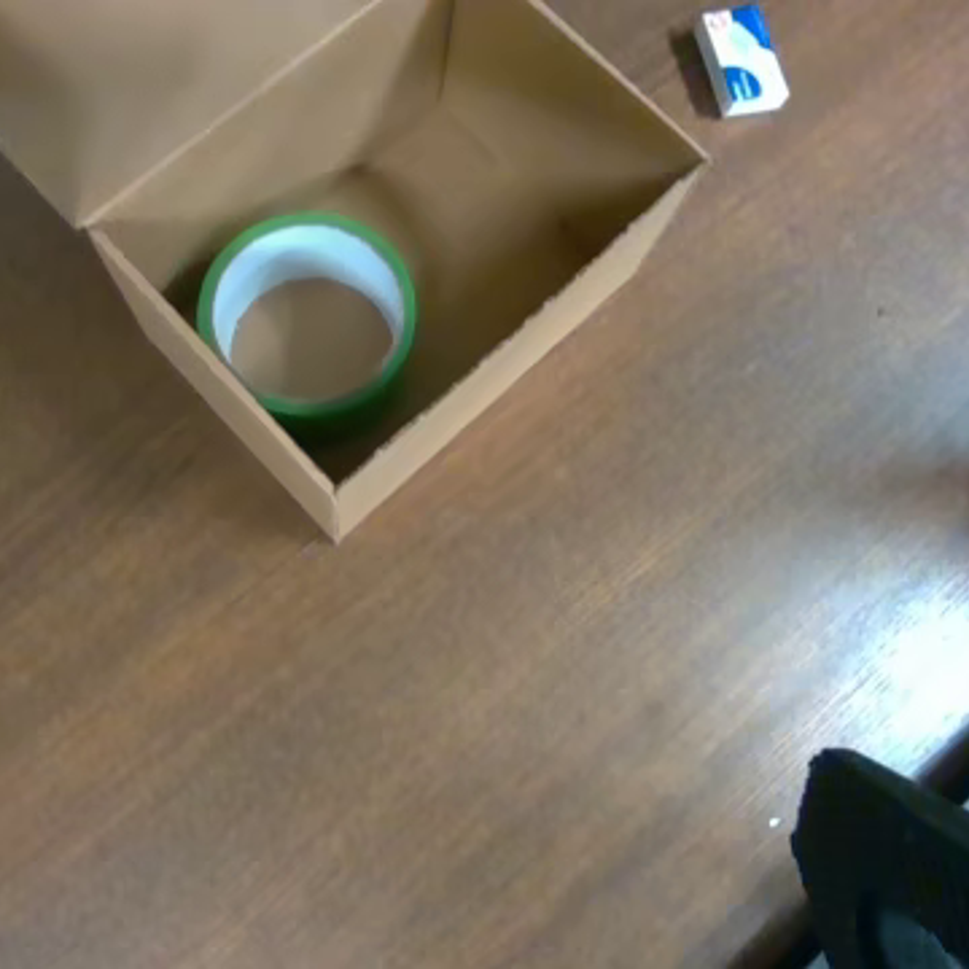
[request] Suppose another picture is butted against this photo's left edge. Is the green tape roll at (294, 246) nearer that shared border than the opposite edge?
[reply] Yes
[request] If you counted objects on each side of the photo's vertical midline, which side's count, right or left, would leave out the green tape roll at (294, 246)?
[reply] Right
